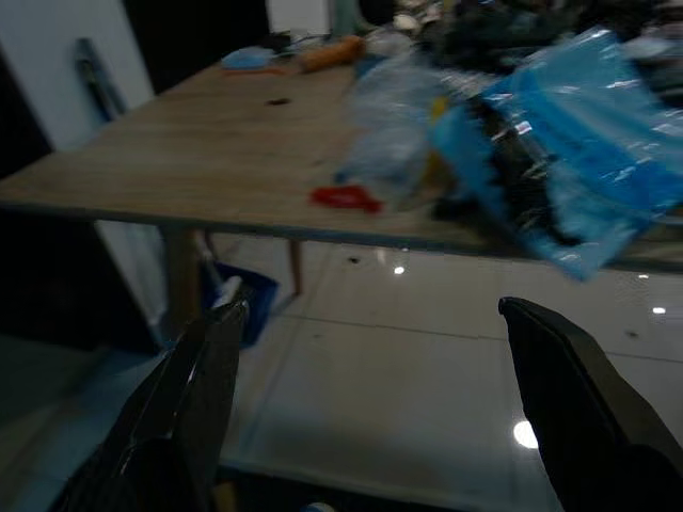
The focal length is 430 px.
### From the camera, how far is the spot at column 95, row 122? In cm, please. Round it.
95 cm

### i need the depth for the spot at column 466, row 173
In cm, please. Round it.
35 cm

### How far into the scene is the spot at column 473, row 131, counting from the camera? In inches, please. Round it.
14 in

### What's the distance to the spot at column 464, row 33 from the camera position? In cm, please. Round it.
45 cm

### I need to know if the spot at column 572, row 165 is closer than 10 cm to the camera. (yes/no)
No

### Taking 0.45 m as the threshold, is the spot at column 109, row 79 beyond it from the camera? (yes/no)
Yes

